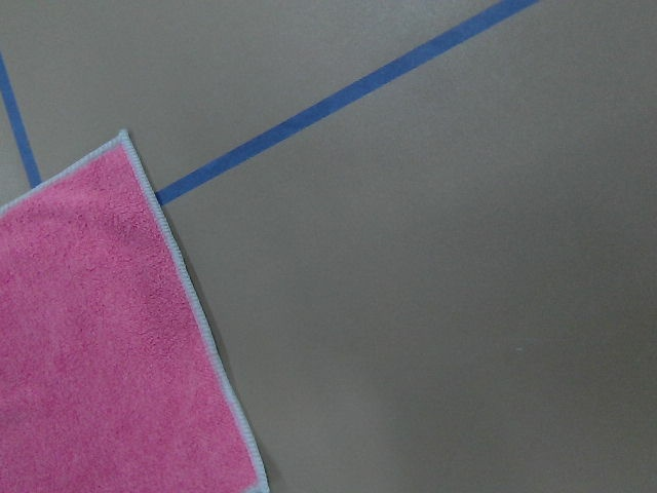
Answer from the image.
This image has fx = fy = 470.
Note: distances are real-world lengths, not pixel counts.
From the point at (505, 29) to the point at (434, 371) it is 18.8 cm.
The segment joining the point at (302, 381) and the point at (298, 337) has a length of 2.5 cm.
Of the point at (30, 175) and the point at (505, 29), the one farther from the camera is the point at (30, 175).
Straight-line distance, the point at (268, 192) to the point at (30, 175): 18.5 cm.
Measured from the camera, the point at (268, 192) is 28.6 cm away.
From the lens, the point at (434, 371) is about 25.4 cm away.
